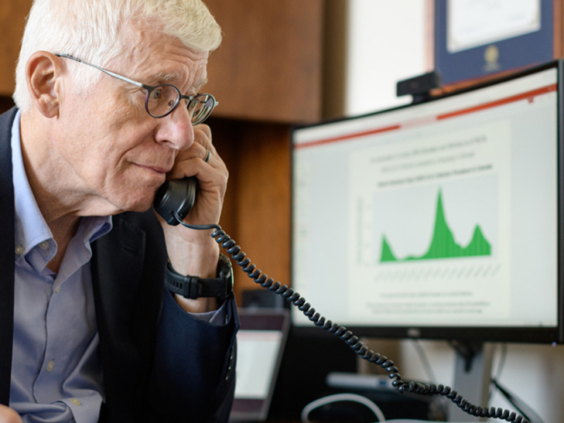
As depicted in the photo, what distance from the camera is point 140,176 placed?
1241mm

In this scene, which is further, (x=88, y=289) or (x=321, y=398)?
(x=321, y=398)

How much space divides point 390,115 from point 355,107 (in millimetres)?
533

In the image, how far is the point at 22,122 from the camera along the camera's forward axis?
4.28 feet

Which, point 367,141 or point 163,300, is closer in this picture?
point 163,300

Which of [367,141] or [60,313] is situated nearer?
[60,313]

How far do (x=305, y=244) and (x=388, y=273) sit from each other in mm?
265

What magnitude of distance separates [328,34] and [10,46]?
865 mm

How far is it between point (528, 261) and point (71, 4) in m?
0.84

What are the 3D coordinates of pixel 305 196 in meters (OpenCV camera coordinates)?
(0.05, -0.03, 1.97)

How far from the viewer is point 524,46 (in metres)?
1.83

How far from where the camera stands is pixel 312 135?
1957mm

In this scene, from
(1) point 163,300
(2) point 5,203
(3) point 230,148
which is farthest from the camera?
(3) point 230,148

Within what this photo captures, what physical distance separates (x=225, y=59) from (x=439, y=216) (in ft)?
2.66

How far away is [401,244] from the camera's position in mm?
1726

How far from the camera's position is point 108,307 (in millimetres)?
1317

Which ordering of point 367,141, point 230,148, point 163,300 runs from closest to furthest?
1. point 163,300
2. point 367,141
3. point 230,148

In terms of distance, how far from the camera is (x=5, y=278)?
116cm

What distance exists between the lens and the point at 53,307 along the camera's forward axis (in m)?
1.27

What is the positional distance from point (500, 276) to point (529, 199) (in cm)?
14

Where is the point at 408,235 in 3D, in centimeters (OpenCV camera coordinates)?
(24, 5, 171)

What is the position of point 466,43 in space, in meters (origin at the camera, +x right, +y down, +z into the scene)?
(0.41, -0.37, 1.97)

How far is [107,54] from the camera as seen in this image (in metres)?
1.20
